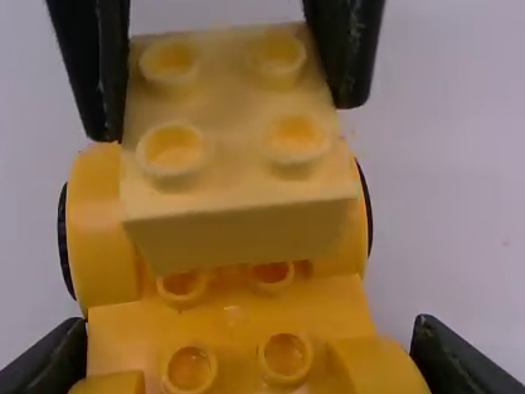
Query: to get to the pale block at 231,141, which way does the gripper go and how far on each axis
Measure in cm.
Result: 0.4 cm to the left / 4.5 cm up / 0.5 cm back
